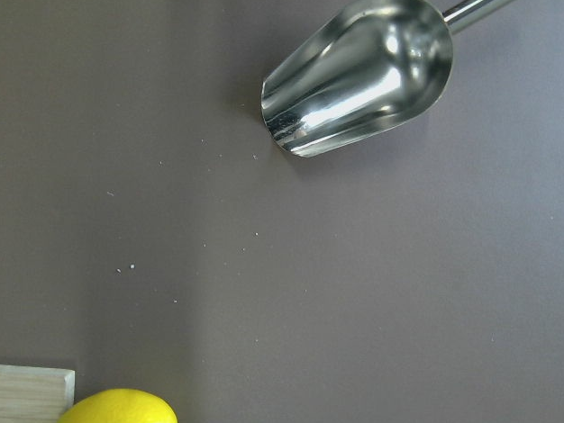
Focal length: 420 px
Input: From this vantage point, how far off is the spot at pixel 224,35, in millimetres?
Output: 339 millimetres
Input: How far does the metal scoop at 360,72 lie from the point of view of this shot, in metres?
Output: 0.313 metres
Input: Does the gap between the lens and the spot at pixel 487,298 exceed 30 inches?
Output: no
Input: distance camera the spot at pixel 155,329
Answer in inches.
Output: 13.3 inches
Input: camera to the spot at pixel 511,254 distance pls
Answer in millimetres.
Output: 357 millimetres
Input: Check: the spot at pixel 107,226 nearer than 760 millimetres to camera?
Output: yes
